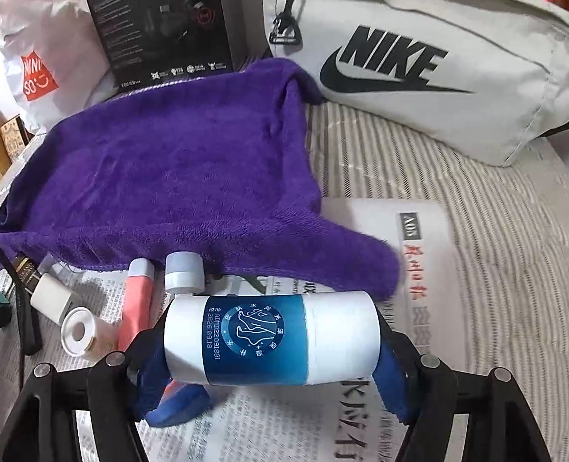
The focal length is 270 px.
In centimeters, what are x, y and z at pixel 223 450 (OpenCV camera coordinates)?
(-2.9, 10.9, 10.1)

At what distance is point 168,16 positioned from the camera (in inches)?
10.35

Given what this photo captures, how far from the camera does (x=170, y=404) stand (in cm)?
10.1

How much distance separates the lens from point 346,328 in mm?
89

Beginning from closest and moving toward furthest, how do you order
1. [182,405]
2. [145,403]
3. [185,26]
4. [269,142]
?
1. [145,403]
2. [182,405]
3. [269,142]
4. [185,26]

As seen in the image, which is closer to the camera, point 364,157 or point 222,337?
point 222,337

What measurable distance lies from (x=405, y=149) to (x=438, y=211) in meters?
0.082

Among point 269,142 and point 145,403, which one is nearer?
point 145,403

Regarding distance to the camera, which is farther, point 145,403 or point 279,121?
point 279,121

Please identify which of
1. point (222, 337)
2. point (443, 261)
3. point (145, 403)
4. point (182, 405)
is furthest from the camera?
point (443, 261)

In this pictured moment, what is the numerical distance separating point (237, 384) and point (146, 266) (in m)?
0.105

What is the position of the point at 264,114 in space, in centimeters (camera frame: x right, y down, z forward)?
(-1.9, -11.1, 24.4)

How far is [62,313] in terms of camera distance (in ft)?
0.417

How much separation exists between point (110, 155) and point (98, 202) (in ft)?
0.240

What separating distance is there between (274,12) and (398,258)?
0.270m

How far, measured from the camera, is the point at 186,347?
80mm

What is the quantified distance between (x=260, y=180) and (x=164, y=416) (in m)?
0.165

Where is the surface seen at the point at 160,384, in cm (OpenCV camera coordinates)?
(-4.1, 5.1, 7.4)

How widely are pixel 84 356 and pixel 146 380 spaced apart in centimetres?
8.2

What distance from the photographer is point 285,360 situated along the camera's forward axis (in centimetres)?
8.3

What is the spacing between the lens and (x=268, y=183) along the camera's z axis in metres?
0.196

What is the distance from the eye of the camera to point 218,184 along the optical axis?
0.201 metres

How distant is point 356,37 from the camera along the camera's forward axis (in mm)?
193
